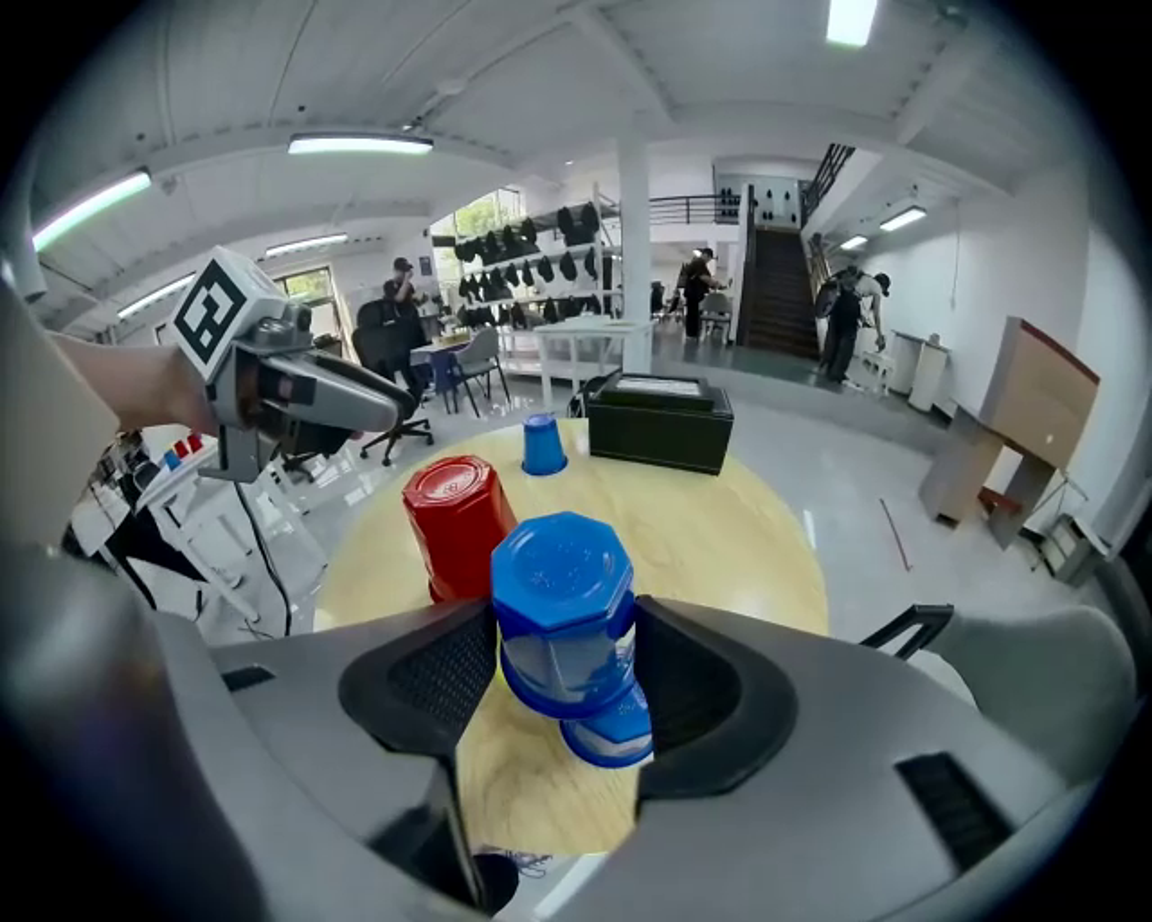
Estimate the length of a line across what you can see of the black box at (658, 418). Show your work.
True size ~ 20.2 cm
Edge pixels: (588, 407), (730, 430)
Size in pixels = sqrt((730 - 588)**2 + (430 - 407)**2) = 144 px
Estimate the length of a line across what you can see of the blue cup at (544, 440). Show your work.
True size ~ 8.8 cm
Edge pixels: (544, 415), (544, 474)
Size in pixels = 474 - 415 = 59 px
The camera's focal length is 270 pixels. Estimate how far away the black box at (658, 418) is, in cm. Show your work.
Depth = focal length * true size / size in pixels = 270 * 20.2 / 144 = 37.9 cm
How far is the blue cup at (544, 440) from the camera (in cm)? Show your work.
Depth = focal length * true size / size in pixels = 270 * 8.8 / 59 = 40.3 cm
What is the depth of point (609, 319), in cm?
207.9
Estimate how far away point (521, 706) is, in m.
0.16
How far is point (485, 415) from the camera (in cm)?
256.4
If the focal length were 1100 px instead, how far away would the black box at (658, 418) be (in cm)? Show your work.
Depth = focal length * true size / size in pixels = 1100 * 20.2 / 144 = 154.3 cm
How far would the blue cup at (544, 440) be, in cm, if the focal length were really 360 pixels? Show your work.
Depth = focal length * true size / size in pixels = 360 * 8.8 / 59 = 53.7 cm
